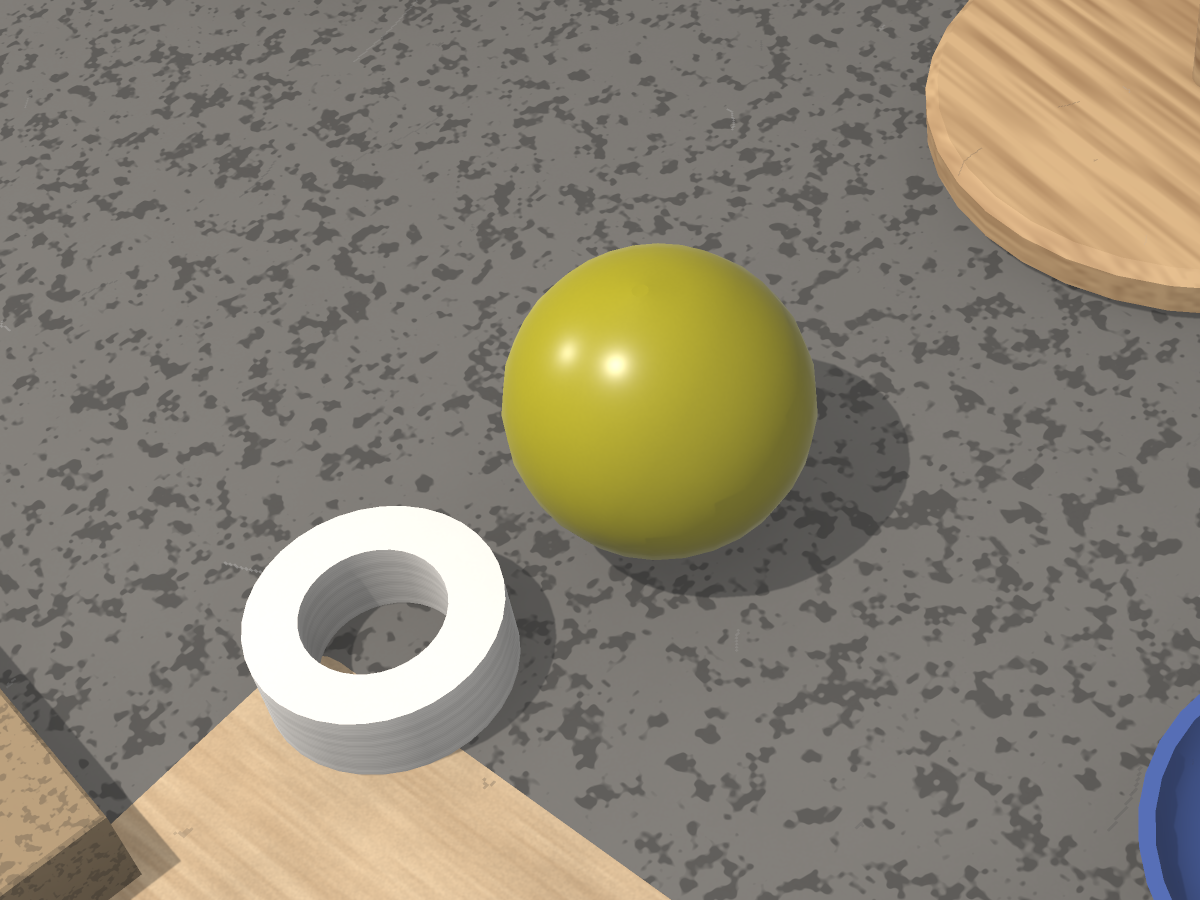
Of the spot at pixel (x=836, y=182) and the spot at pixel (x=1096, y=886), the one farther from the camera is the spot at pixel (x=836, y=182).
The ball at pixel (x=659, y=401) and the spot at pixel (x=1085, y=60) sit about 7.2 in from each other.
The distance from the spot at pixel (x=836, y=182) to the spot at pixel (x=1096, y=886) is 8.1 in.
Out of the ball at pixel (x=659, y=401) and the spot at pixel (x=567, y=261), closest to the camera is the ball at pixel (x=659, y=401).
The spot at pixel (x=1085, y=60) has a depth from the camera of 20.2 in.
The z-distance from the camera to the spot at pixel (x=689, y=760) is 16.2 in.
